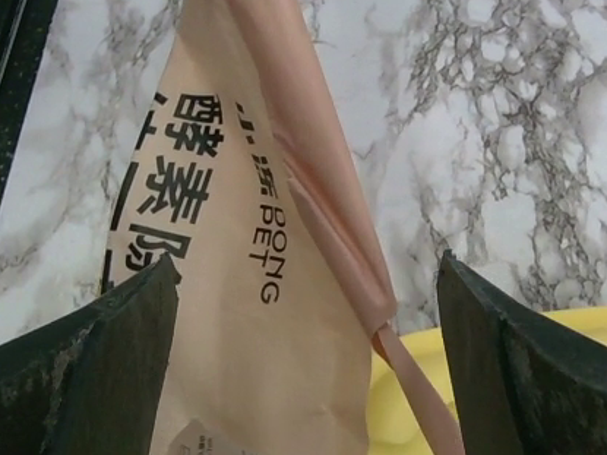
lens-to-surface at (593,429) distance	6.4 cm
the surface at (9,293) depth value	38.0 cm
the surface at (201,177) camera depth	19.2 cm
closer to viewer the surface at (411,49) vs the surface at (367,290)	the surface at (367,290)
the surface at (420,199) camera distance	41.6 cm
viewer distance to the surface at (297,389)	19.3 cm
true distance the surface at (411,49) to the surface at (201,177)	32.4 cm
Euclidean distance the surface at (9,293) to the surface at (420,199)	28.4 cm
